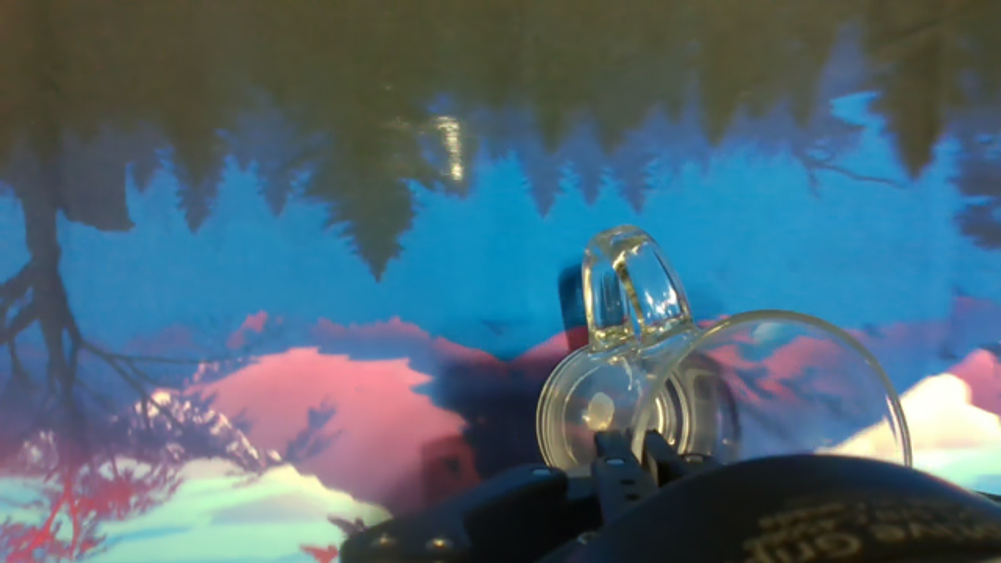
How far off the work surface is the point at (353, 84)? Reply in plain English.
Measured up from the work surface, the point at (353, 84) is at 0.0 cm.
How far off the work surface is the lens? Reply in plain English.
The lens's height over the work surface is 35.8 cm.
